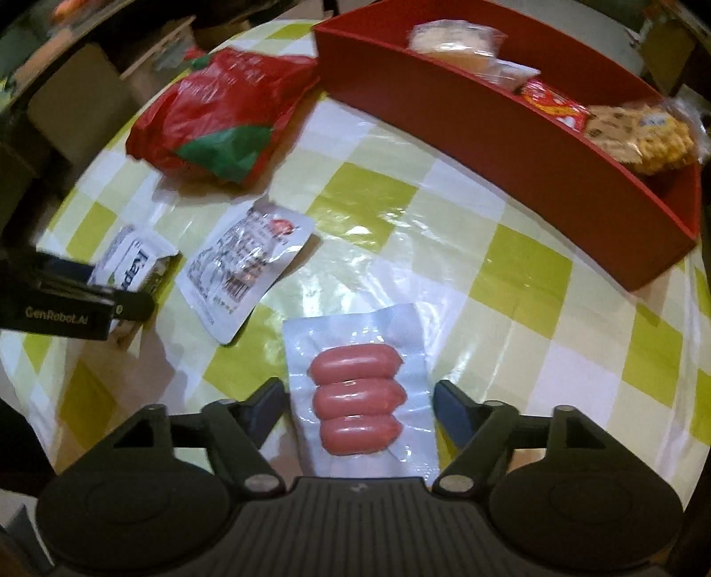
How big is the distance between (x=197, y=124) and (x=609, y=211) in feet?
0.83

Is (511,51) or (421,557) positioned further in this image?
(511,51)

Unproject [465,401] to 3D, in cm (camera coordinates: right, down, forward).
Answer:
(3.8, 3.3, 10.9)

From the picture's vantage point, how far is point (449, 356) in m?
0.16

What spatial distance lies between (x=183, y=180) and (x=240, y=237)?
0.10 metres

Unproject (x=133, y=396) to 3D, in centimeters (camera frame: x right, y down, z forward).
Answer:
(-14.5, 5.7, 17.1)

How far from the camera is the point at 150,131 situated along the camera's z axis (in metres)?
0.16

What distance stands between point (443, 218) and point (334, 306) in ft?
0.27

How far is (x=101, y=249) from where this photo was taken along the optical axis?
0.690 feet

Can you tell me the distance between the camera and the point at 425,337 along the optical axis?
16.8 cm

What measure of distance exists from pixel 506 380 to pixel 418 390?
2.06 inches

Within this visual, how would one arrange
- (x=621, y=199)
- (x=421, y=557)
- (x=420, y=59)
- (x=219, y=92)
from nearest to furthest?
(x=421, y=557) < (x=621, y=199) < (x=420, y=59) < (x=219, y=92)

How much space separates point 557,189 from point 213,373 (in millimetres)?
223

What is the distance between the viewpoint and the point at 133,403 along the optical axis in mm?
169

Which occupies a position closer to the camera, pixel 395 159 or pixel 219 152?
pixel 219 152

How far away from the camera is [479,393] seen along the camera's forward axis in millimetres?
156

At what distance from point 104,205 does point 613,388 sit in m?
0.42

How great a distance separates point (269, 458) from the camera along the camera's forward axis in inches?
5.91

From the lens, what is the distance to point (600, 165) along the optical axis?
120mm

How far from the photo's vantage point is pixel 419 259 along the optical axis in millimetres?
182

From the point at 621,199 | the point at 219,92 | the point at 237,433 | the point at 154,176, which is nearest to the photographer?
the point at 237,433

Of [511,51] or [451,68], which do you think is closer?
[451,68]

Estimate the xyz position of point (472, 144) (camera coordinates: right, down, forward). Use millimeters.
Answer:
(70, -102, 179)
